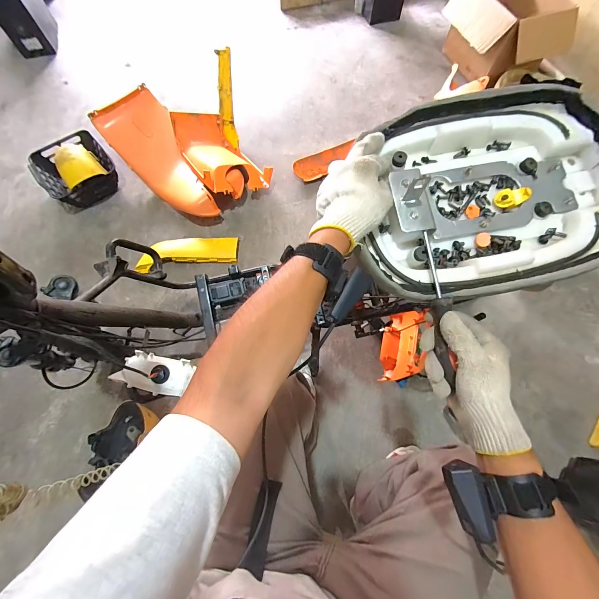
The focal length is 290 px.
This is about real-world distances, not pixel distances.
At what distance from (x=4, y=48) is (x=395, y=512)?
2640mm

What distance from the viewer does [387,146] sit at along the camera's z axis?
1.369 ft

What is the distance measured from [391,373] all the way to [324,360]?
0.723 feet

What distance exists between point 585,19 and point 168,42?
2.078m

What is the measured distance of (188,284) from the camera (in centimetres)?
79.1

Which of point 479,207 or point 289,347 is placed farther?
point 479,207

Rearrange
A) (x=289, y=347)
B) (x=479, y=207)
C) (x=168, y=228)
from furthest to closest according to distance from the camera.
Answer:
1. (x=168, y=228)
2. (x=479, y=207)
3. (x=289, y=347)

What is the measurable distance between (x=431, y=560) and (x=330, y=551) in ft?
0.478

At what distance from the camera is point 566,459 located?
85.3 centimetres

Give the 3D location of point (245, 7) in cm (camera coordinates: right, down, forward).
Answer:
(-33.6, -180.9, 177.6)

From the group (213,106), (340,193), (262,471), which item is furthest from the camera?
(213,106)

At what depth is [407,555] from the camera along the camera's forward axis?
0.427 meters

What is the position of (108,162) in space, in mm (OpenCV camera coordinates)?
(-832, -597, 1251)

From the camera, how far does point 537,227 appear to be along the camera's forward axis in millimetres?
400

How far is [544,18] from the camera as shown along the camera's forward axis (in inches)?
52.88

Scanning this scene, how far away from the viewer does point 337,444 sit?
2.881 feet

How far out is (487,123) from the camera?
403 mm

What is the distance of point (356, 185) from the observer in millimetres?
344

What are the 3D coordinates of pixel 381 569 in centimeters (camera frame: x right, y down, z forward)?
(12.3, 40.6, 43.0)

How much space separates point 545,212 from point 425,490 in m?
0.458

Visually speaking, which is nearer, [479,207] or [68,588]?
[68,588]

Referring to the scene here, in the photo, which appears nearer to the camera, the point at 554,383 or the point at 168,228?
the point at 554,383

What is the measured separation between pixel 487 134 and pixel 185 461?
1.760 feet
